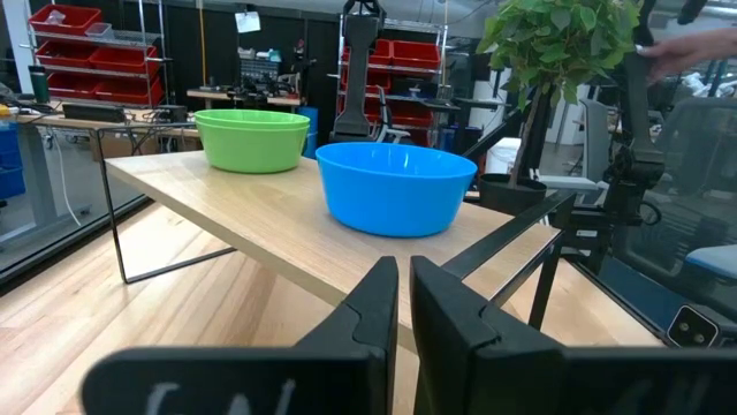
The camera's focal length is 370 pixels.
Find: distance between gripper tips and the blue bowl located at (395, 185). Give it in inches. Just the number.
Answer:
4.9
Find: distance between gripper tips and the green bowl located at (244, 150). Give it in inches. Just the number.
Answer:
11.5
